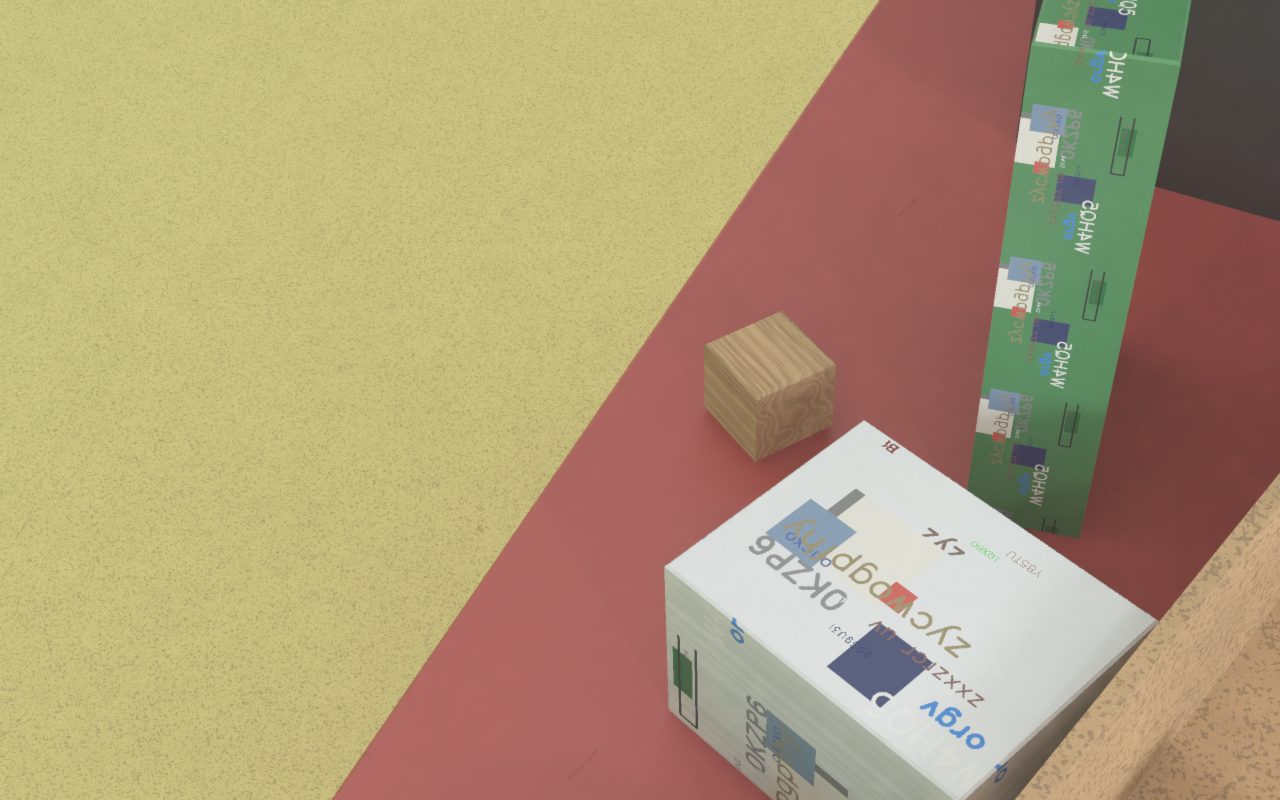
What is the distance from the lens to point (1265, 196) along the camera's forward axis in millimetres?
678

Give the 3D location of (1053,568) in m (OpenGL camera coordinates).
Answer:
(0.110, -0.045, -0.479)

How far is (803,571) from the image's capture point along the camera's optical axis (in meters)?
0.481

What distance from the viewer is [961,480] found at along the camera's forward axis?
0.593 metres

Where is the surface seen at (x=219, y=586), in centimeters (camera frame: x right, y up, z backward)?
(-32.1, -14.2, -138.1)

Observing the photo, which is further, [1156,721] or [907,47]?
[907,47]

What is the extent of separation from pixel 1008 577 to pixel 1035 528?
4.00 inches

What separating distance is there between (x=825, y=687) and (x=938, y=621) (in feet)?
0.121

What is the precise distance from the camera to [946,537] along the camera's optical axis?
1.602 feet

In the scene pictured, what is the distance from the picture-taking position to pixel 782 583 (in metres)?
0.479

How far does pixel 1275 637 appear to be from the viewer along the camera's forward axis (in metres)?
0.540

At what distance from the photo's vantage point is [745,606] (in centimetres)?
47.3

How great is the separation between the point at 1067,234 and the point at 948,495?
0.078 metres

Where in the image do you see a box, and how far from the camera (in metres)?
(886, 635), 0.465 metres

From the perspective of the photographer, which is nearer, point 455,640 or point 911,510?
point 911,510

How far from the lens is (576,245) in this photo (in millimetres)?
1657

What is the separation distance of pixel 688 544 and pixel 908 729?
0.478ft
